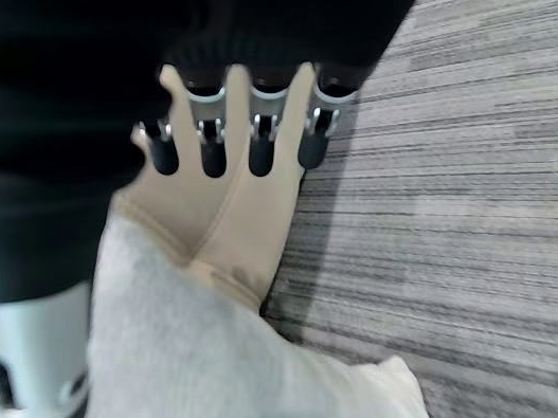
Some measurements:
Question: i need the depth for pixel (95, 267)
Answer: Approx. 0.068 metres

Question: Is pixel (517, 16) further away from the camera than pixel (68, 412)? Answer yes or no.
Answer: Yes

Question: Between pixel (136, 282) and pixel (428, 326), which is further from where the shot was taken?
Answer: Pixel (428, 326)

